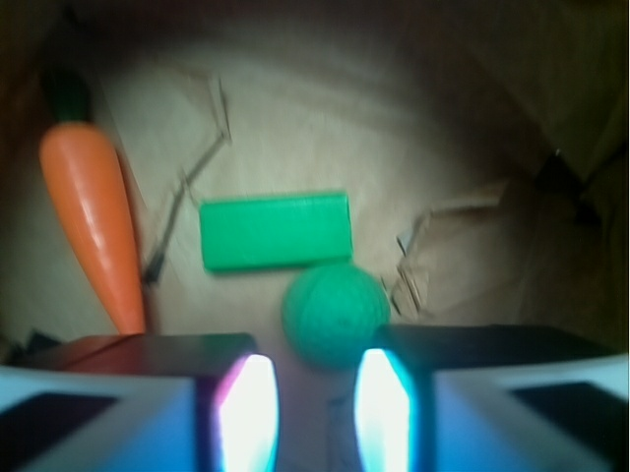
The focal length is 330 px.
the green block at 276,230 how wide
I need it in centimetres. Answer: It measures about 3.0 centimetres.
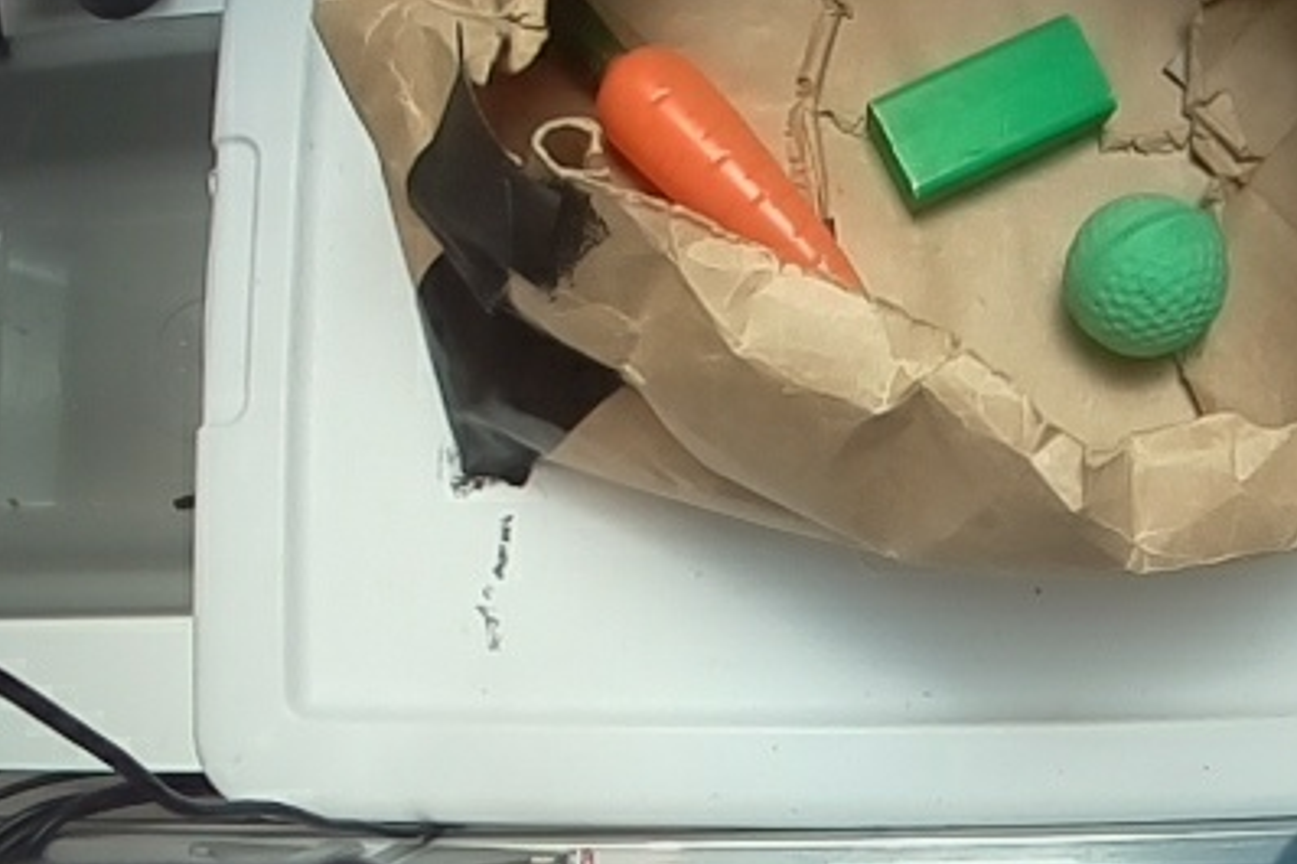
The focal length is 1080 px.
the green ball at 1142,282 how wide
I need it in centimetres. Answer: It measures about 3.9 centimetres.
